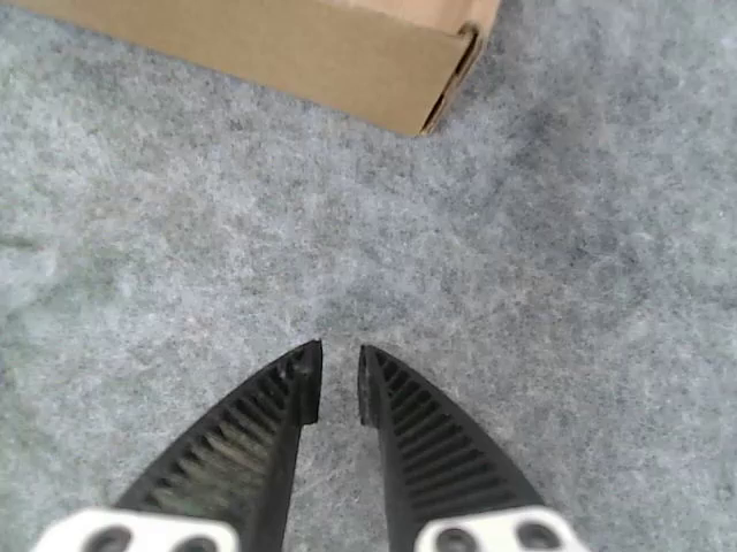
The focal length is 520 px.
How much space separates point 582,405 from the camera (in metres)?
0.160

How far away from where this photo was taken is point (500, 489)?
0.286ft

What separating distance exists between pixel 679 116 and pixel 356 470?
0.509 ft

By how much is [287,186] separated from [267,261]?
0.078 ft

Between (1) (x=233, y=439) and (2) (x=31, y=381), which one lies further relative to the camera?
(2) (x=31, y=381)

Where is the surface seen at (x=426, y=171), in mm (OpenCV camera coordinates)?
(15, -34, 166)

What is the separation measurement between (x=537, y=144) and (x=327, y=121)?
2.71 inches

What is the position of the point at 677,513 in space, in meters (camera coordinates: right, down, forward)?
(0.091, 0.072, 0.158)

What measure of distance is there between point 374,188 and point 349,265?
2.6cm

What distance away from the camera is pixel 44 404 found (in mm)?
147

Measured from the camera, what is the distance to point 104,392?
0.489 ft

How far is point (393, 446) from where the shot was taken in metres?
0.098

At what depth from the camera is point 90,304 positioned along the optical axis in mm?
153

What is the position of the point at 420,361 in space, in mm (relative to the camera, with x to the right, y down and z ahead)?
(13, 26, 160)

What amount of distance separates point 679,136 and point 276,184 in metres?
0.132

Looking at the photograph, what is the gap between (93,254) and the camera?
0.154 metres

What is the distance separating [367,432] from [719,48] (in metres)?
0.176

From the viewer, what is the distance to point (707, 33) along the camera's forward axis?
0.179 metres

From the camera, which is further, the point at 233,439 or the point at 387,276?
the point at 387,276

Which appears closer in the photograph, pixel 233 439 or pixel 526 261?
pixel 233 439

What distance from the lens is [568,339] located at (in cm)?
16.2
